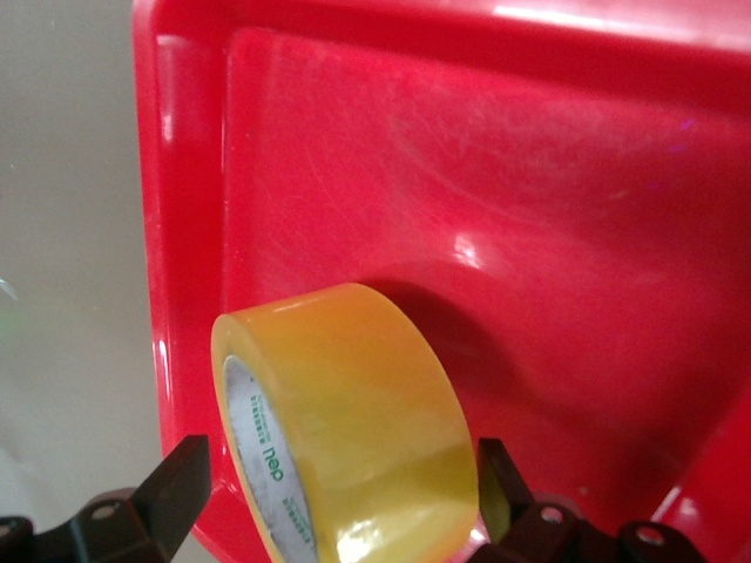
Q1. What's the left-right and up-down distance between where the gripper is pointing and the tape, in centimeters? Number only. Count right and down as positive.
A1. [0.3, -2.3]

